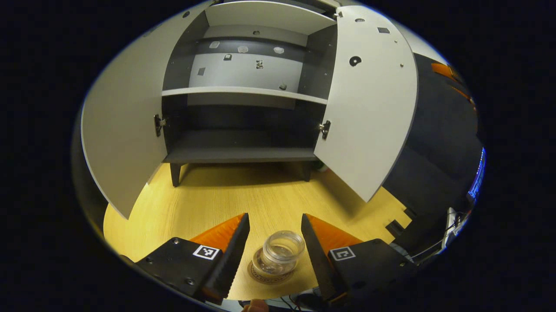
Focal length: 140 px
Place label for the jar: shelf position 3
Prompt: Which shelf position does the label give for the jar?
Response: Shelf position 3

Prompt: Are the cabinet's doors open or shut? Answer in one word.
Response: Open

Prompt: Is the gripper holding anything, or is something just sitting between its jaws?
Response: Not clearly holding; a clear container sits between the jaws

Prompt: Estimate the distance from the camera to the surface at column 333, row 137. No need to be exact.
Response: 13 inches

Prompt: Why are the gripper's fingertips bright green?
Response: They aren't green; they're orange.

